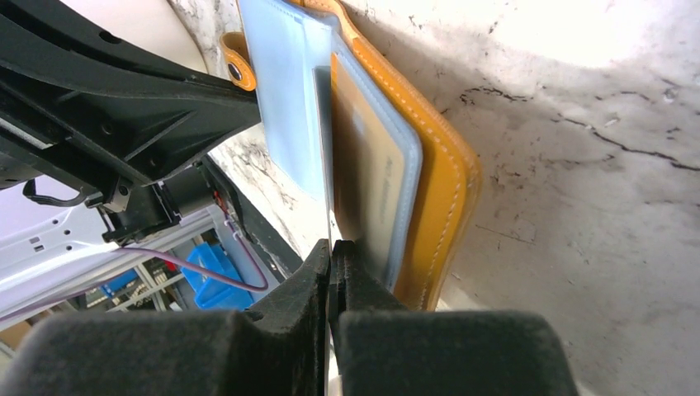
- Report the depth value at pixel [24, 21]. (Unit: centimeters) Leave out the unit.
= 15.3
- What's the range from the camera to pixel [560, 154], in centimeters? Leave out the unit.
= 7.9
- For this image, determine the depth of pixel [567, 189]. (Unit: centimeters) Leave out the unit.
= 8.2
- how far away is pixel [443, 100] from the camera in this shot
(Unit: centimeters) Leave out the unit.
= 10.0
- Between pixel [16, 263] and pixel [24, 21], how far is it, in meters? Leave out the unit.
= 0.365
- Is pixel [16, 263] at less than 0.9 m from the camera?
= yes
